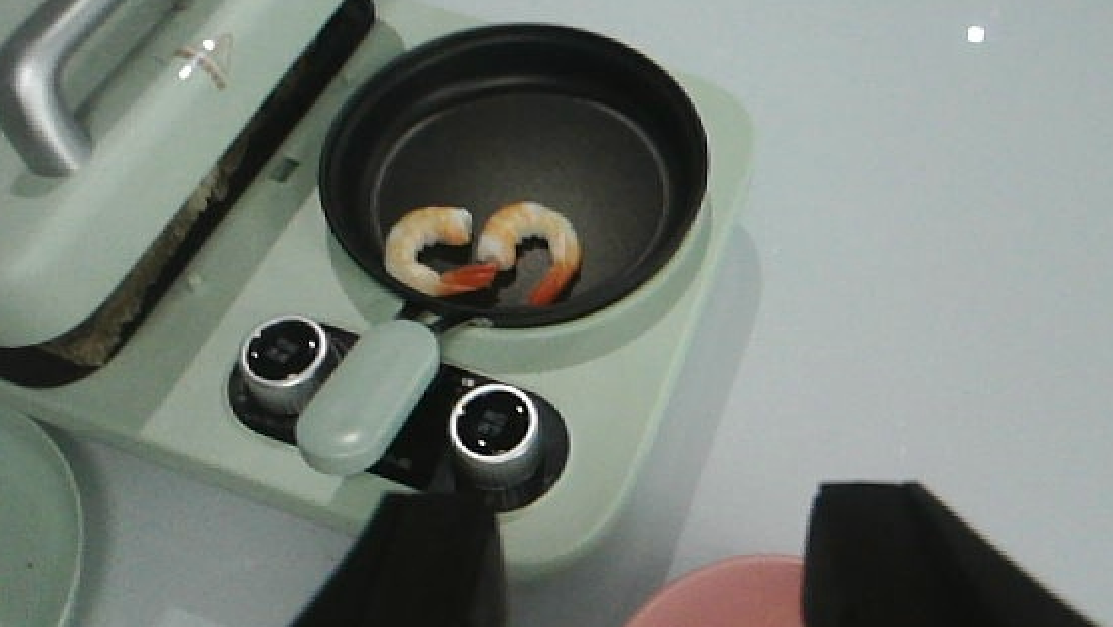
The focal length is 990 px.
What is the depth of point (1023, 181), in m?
0.52
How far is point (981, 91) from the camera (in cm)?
56.4
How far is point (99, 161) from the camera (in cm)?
34.4
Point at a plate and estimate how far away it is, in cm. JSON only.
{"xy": [37, 493], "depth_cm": 40.7}
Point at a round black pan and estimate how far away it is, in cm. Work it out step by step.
Pixel: (491, 117)
Edge pixels: (322, 174), (706, 174)
Span in pixels = 706 - 322 = 384 px
Real span ≈ 16.3 cm
Distance from the camera = focal length × real span / span in pixels = 990 × 16.3 / 384 = 42.0 cm
